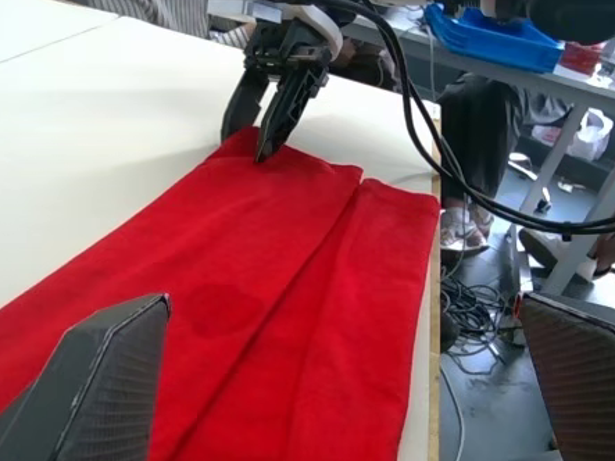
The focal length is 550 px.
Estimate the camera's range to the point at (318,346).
About 0.245 m
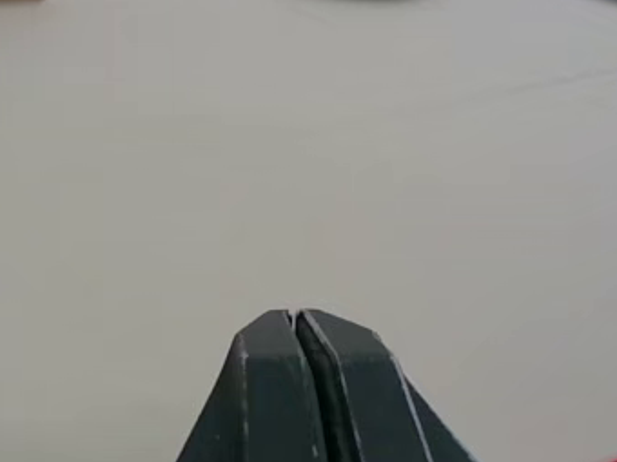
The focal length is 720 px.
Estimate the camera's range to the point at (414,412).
About 0.071 m
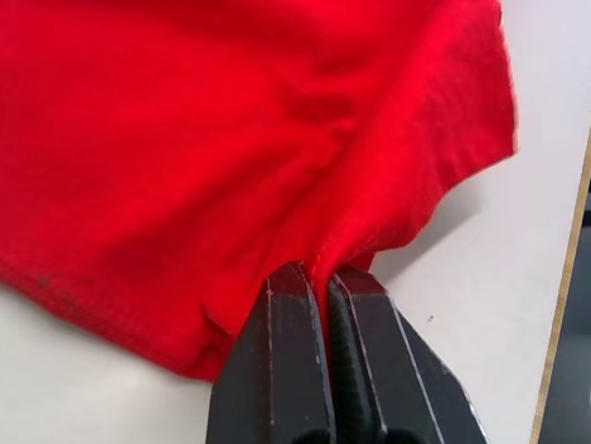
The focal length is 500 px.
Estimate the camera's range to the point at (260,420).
About 0.058 m
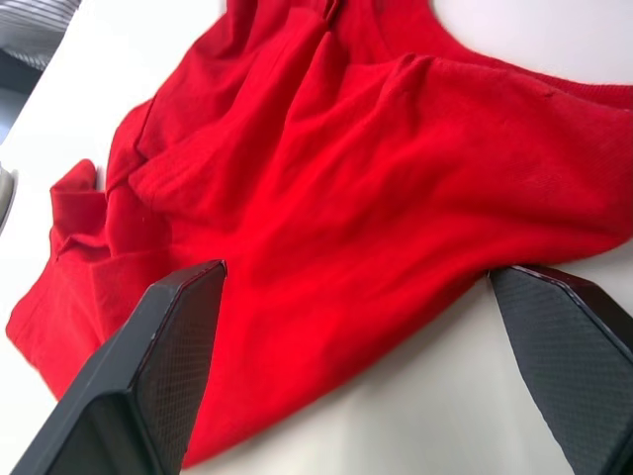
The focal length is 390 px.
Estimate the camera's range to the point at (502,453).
About 0.089 m
